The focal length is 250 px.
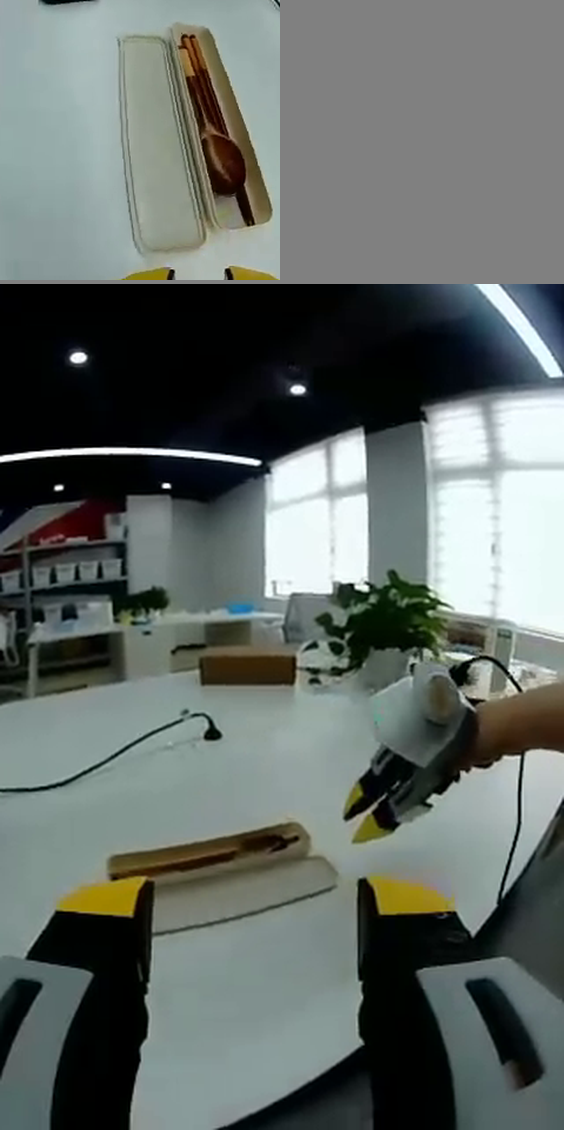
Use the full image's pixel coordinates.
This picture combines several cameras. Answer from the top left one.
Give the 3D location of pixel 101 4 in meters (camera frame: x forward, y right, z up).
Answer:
(0.325, -0.065, 0.198)

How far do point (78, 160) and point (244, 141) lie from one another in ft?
0.472

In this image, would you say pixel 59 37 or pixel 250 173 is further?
pixel 59 37

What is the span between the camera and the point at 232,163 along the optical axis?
18.7 centimetres

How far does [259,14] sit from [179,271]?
43.9cm

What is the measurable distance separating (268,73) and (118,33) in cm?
20.1

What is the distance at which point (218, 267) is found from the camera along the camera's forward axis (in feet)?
0.540

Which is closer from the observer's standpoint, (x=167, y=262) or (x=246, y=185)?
(x=167, y=262)

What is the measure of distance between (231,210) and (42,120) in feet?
0.601

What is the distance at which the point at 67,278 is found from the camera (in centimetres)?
15.3

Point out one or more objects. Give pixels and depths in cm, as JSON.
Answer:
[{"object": "open cutlery case", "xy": [220, 124], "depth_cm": 22.1}, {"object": "wooden spoon", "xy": [220, 156], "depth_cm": 18.9}, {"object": "detached lid", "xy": [159, 143], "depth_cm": 21.6}, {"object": "white table", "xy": [29, 166], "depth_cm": 19.4}]

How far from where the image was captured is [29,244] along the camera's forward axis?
16.3cm

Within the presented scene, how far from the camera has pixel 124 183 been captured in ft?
0.638

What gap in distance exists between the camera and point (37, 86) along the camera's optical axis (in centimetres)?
23.6

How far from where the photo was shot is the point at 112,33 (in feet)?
0.949

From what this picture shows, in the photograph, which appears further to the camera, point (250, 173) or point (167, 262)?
point (250, 173)

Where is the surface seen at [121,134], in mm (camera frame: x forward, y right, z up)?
(217, -16, 5)

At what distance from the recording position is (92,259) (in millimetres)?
163
